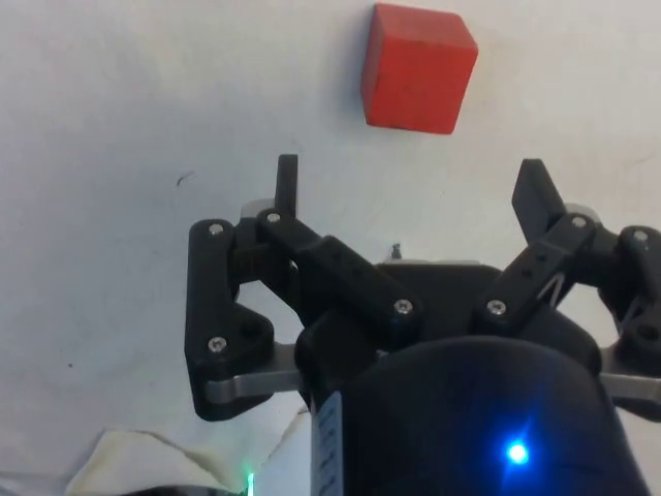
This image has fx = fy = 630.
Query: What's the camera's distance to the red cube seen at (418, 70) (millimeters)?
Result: It's about 322 millimeters away.
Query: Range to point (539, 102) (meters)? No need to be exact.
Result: Depth: 0.39 meters.
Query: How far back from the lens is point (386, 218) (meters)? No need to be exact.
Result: Approximately 0.44 meters.
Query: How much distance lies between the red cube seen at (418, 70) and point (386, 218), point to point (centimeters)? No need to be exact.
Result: Straight line: 14 centimeters.
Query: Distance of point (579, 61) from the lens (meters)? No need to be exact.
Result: 0.38 meters from the camera.
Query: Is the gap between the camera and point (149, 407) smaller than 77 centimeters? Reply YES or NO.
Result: YES
